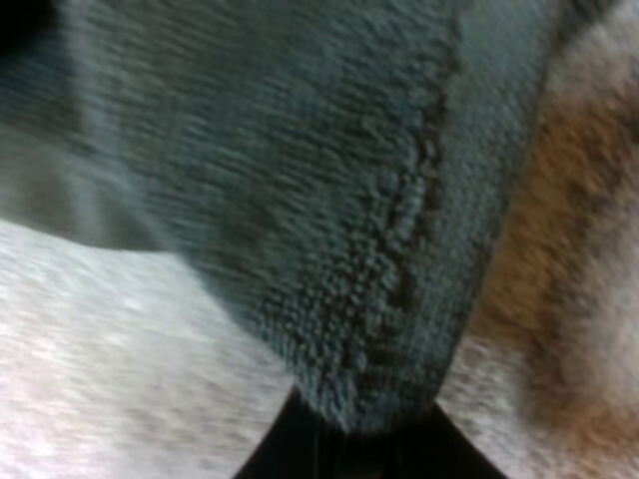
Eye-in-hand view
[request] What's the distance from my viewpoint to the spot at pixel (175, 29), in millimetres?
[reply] About 105 millimetres
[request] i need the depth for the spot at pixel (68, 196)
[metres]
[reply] About 0.128 metres
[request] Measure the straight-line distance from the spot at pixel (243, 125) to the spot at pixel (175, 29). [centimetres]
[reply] About 2.0 centimetres
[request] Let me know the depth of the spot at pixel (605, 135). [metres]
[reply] About 0.109 metres
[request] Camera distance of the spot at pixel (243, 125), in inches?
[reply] About 4.2 inches
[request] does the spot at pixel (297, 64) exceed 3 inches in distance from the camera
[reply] Yes
